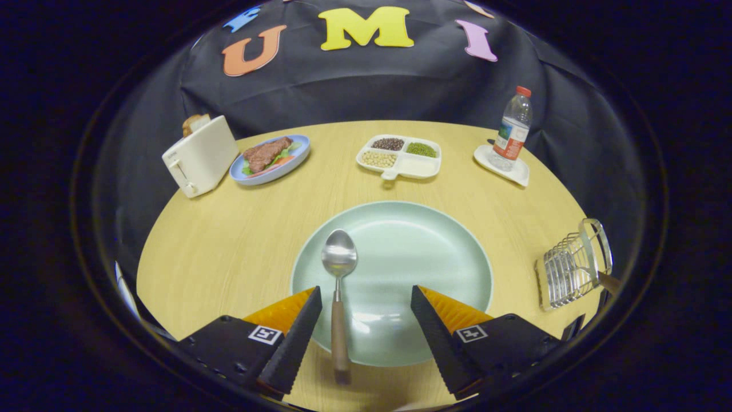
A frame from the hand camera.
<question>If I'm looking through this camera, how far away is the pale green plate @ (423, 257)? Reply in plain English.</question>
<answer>The camera sees the pale green plate @ (423, 257) at a depth of 197 mm.</answer>
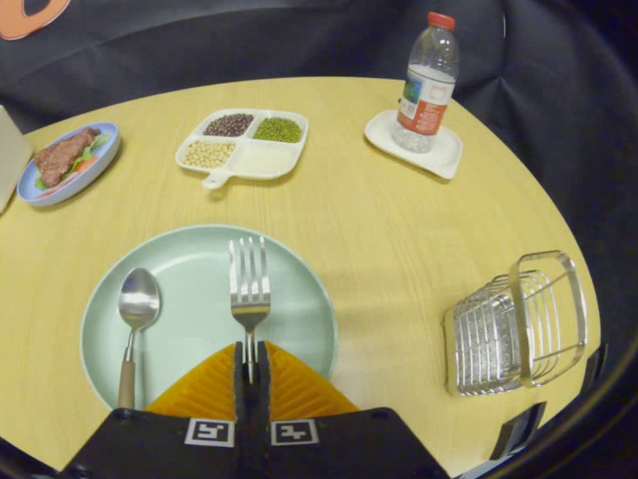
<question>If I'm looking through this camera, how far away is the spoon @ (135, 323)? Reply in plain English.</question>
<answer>The camera sees the spoon @ (135, 323) at a depth of 182 mm.</answer>
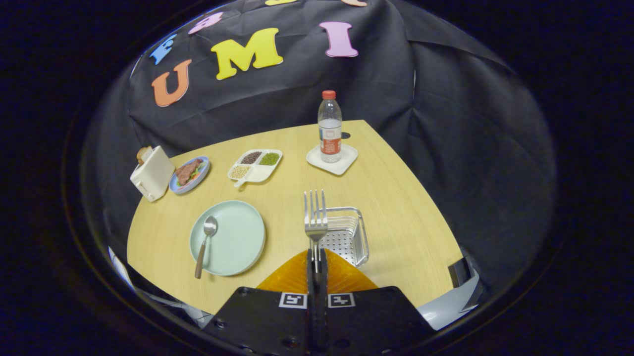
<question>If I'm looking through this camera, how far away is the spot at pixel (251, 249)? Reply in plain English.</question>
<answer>The camera sees the spot at pixel (251, 249) at a depth of 271 mm.</answer>
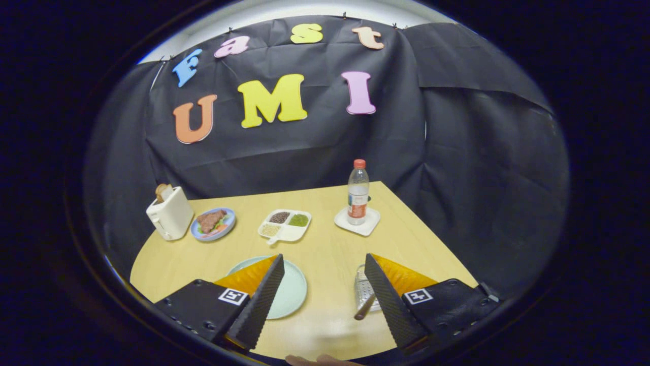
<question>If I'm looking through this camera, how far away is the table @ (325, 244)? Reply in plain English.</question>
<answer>The camera sees the table @ (325, 244) at a depth of 447 mm.</answer>
